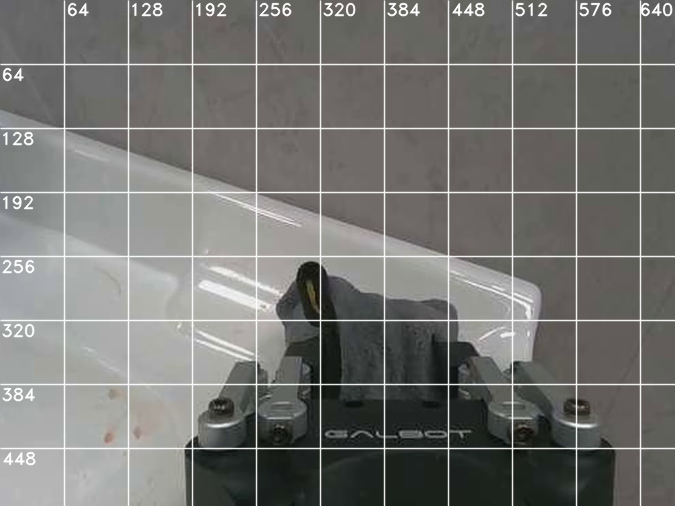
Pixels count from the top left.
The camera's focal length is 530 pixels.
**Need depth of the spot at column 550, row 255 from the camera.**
34.0 cm.

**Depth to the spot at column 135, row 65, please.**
36.1 cm.

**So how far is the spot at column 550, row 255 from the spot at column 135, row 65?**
30.7 cm.

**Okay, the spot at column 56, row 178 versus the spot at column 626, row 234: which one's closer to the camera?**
The spot at column 626, row 234.

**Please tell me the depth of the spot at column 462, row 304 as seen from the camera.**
32.7 cm.

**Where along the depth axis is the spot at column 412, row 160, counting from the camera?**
33.9 cm.

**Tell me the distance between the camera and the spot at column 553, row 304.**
35.0 cm.

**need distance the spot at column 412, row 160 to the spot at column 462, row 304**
9.7 cm.

